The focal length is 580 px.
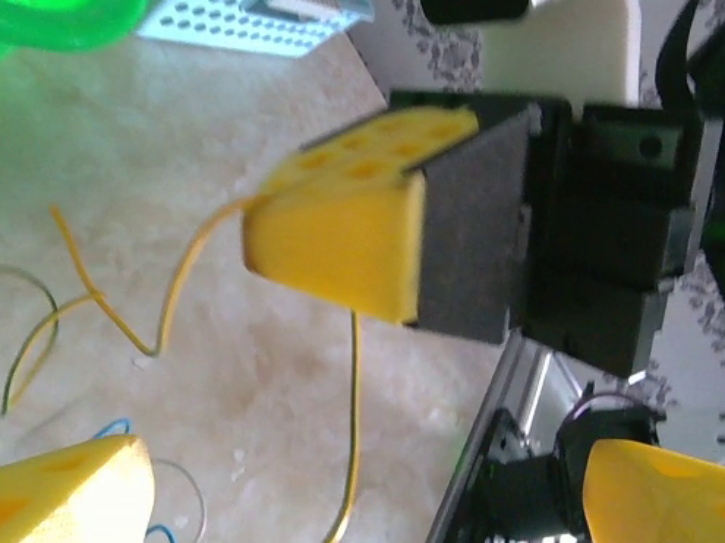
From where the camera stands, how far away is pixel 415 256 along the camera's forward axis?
12.1 centimetres

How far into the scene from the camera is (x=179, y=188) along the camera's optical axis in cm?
35.0

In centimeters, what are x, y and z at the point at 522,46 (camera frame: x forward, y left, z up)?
(16.3, -4.6, 6.5)

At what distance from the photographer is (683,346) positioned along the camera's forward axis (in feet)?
2.198

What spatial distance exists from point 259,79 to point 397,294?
1.263 feet

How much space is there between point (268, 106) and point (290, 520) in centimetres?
30.4

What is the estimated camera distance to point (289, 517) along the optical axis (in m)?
0.320

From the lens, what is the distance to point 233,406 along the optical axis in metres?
0.320

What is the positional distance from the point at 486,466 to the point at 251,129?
0.334 meters

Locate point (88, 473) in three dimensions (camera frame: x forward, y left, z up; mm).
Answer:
(78, 37, -27)

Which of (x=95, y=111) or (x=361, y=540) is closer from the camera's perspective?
(x=95, y=111)

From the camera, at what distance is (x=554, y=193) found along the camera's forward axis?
0.151 meters

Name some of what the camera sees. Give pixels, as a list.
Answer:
- yellow strand (355, 406)

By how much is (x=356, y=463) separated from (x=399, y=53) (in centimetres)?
50.3

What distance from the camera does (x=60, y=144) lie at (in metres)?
0.297

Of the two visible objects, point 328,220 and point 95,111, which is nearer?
point 328,220

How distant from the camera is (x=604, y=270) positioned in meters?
0.145

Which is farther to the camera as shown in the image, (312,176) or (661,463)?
(312,176)
